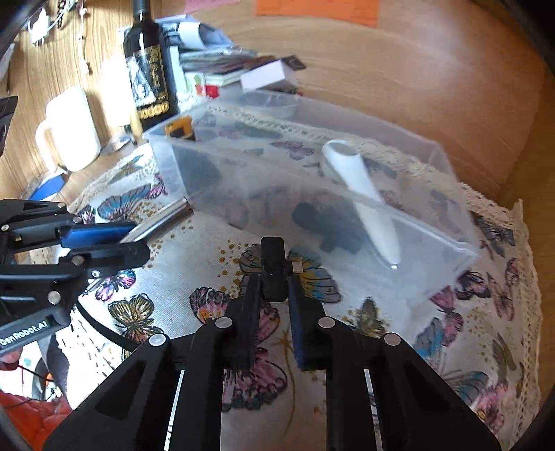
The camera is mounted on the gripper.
If a sheet slid horizontally across the camera's lens and covered the tube @ (163,219) before the small black block @ (273,264), which side did it come in from, left or right?
Answer: left
If the tube @ (163,219) rolls and bumps the small black block @ (273,264), does the small black block @ (273,264) get pushed right or left as the camera sees it?
Answer: right
